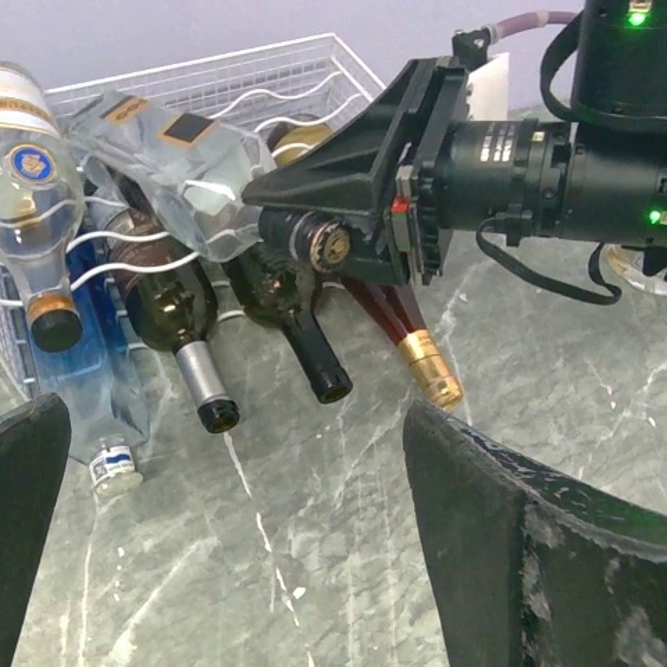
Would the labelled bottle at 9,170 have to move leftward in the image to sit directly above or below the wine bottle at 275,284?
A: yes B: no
B
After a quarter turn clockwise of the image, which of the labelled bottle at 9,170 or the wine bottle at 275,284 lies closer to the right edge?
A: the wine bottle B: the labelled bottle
B
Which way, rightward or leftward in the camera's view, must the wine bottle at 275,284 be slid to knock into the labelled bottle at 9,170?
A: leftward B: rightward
A
